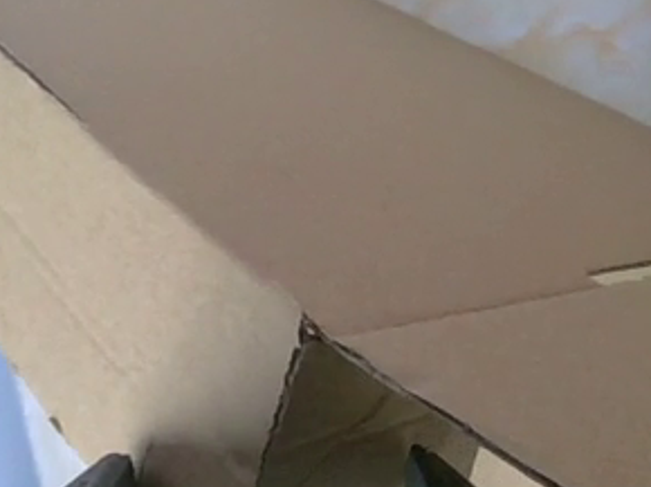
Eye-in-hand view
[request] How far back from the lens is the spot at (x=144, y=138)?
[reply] Looks like 15.5 cm.
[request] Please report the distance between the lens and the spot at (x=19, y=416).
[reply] The depth is 81.7 cm.
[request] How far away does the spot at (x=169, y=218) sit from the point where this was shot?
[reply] It's 13.3 cm away.
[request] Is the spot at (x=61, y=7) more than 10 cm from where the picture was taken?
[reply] yes
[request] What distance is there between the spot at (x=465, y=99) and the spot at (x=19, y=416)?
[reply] Straight line: 69.6 cm.
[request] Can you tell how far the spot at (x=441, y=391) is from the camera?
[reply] 10.5 cm or so.
